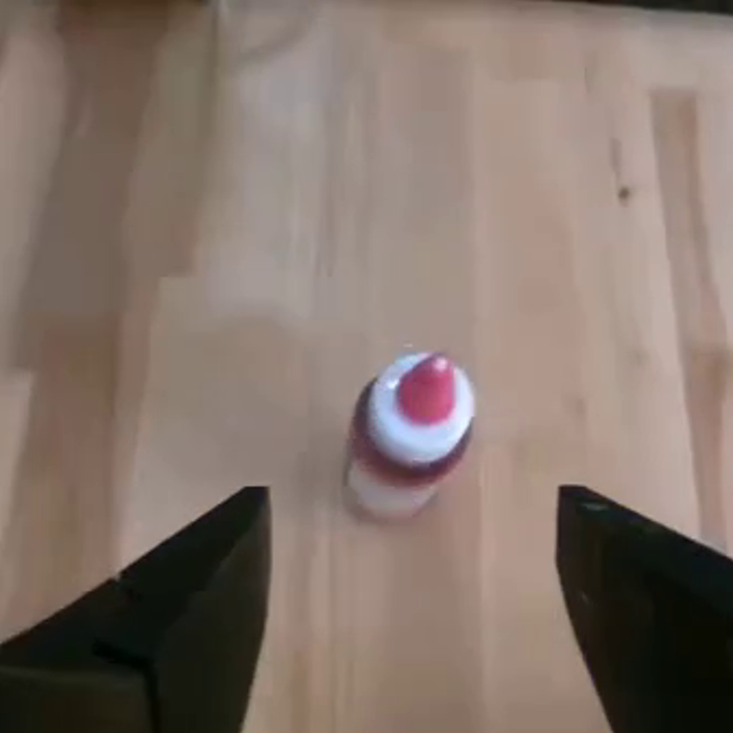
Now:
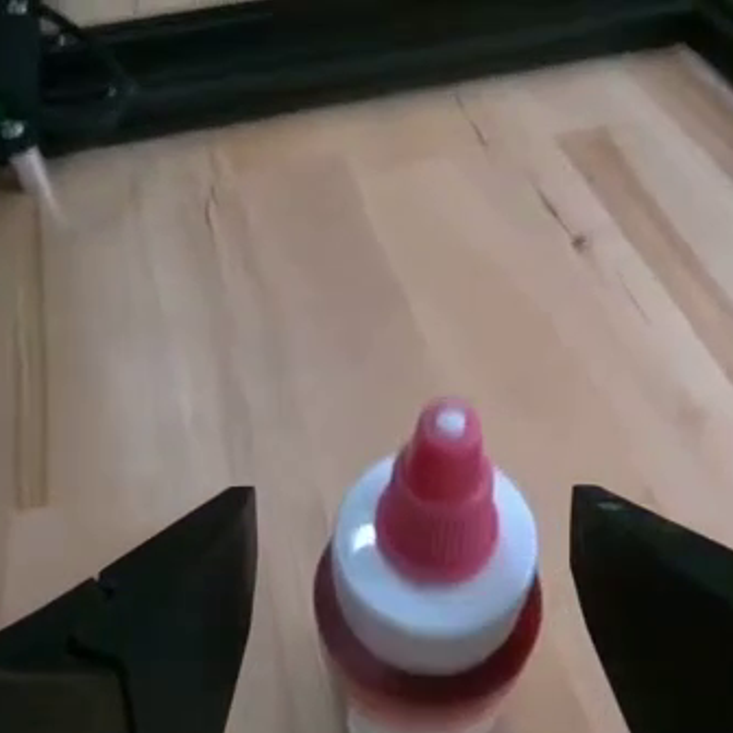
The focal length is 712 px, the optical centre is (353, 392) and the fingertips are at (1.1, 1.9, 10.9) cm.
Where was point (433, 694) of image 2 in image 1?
[398, 470]
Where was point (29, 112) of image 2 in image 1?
out of view
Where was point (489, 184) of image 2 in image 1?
[577, 116]
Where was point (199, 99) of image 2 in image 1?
out of view
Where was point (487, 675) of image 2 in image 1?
[425, 469]
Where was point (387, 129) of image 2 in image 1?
[515, 32]
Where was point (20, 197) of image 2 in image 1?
[205, 8]
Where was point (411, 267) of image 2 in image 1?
[487, 171]
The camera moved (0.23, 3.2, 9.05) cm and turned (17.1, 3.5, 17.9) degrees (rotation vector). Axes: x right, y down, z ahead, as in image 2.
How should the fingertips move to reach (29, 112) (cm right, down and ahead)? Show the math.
Same point in image 1: out of view, so can't triangulate
Estimated depth ~ 28.0 cm
Right of the camera ~ -12.9 cm
Down from the camera ~ -11.1 cm
From the fingertips = (right, down, depth) - fingertips = (-12.9, -11.1, 28.0) - (1.1, 1.9, 10.9) = (-14.0, -13.0, 17.1) cm
If I closed now, would that point be between the fingertips? no
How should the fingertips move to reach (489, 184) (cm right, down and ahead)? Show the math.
Same point in image 1: (577, 116)
Lens distortion: small
Without the rotation = (577, 116) rotated by (-17.1, -3.5, -17.9) degrees = (460, 297)
Shift in y = 297 - 184 = 113 px
Pixels from centre = 297 - 392 = -95 px
Depth = (focal length * move down - pixels from centre * move ahead) / shift = (712 * 3.2 - (-95) * 9.05) / 113 = (2278.4 - (-859.75)) / 113 = 3138.15 / 113 = 27.8 cm
Right of the camera = (x - centre x) * depth / focal length = (489 - 353) * 27.8 / 712 = 5.3 cm
Down from the camera = (y - centre y) * depth / focal length = (184 - 392) * 27.8 / 712 = -8.1 cm
From the fingertips = (right, down, depth) - fingertips = (5.3, -8.1, 27.8) - (1.1, 1.9, 10.9) = (4.2, -10.0, 16.9) cm
If I closed now, would that point be between the fingertips? no
